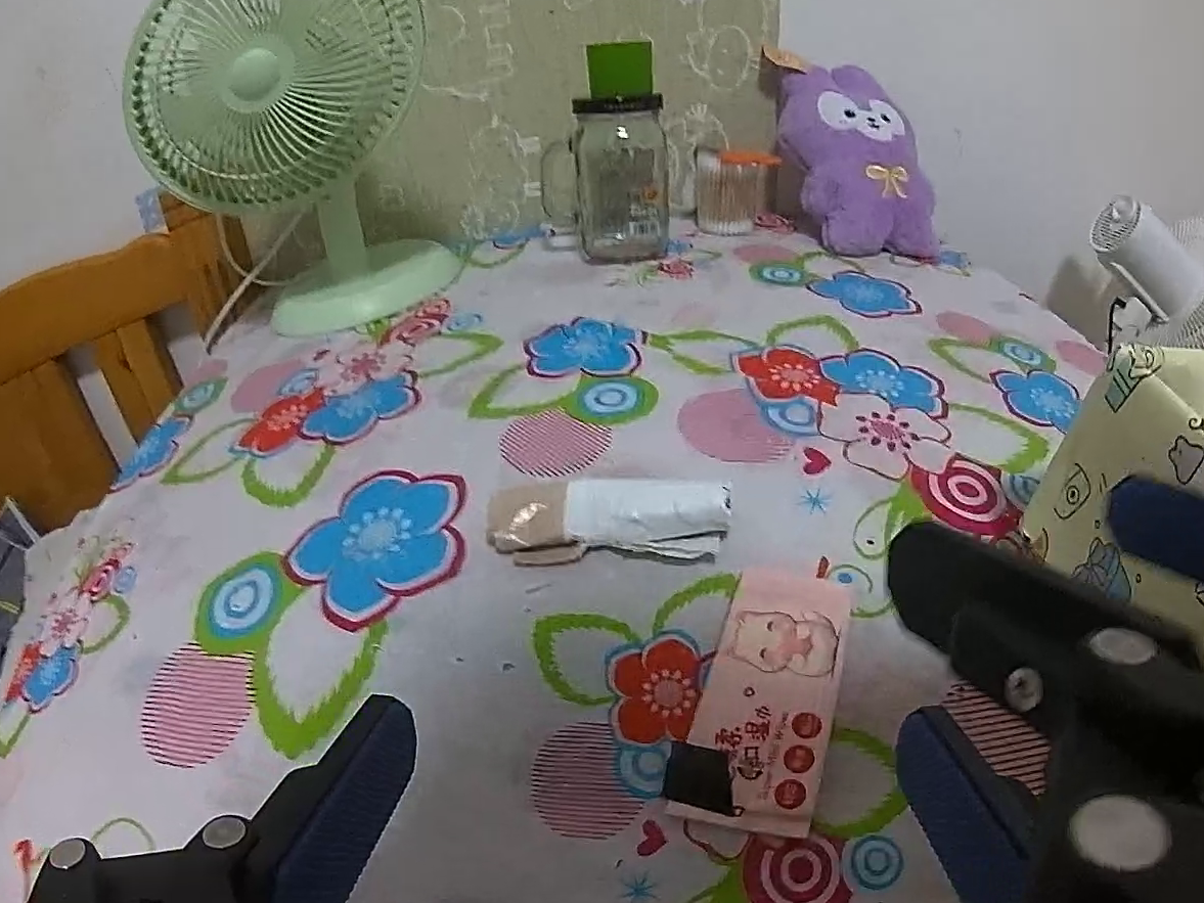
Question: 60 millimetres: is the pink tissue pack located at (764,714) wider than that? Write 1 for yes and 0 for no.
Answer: 0

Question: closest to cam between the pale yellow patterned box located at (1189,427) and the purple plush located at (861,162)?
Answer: pale yellow patterned box

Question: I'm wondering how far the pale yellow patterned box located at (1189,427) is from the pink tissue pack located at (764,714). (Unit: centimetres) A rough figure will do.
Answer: 15

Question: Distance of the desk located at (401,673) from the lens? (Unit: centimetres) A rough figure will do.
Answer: 20

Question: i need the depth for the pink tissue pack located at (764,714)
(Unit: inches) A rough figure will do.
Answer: 7

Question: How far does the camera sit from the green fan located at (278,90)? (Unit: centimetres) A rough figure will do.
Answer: 26

